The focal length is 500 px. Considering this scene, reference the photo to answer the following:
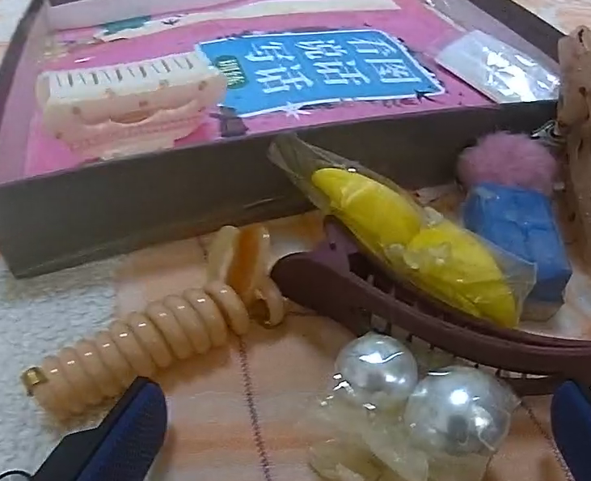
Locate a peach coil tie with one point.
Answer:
[146,345]

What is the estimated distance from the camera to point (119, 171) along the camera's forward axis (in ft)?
0.472

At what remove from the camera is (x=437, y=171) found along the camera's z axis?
0.633 feet

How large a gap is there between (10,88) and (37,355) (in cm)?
13.3

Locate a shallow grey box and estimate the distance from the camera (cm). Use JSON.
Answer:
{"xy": [131, 213], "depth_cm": 15.8}

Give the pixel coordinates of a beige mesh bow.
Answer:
(583, 88)

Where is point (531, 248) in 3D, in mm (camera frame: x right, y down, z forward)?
(73, 2, 143)

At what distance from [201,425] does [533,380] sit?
91 mm

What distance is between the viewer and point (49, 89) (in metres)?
0.166

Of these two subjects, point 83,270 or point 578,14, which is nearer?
point 83,270

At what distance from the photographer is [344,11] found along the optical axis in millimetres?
332

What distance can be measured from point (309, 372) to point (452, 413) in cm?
4.9

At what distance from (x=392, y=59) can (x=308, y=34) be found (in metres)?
0.057

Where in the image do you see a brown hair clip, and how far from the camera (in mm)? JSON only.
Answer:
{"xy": [437, 318], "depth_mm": 117}

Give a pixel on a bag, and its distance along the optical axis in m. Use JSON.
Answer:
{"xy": [422, 391], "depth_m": 0.102}

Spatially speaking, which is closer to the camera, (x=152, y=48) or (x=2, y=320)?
(x=2, y=320)

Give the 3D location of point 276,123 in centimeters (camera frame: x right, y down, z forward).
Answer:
(-0.9, -5.3, 22.3)

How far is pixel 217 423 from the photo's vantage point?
0.404ft

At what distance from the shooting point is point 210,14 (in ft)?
1.028

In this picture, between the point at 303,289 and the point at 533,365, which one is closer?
the point at 533,365

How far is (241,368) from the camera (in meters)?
0.136

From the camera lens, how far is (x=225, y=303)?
135 millimetres
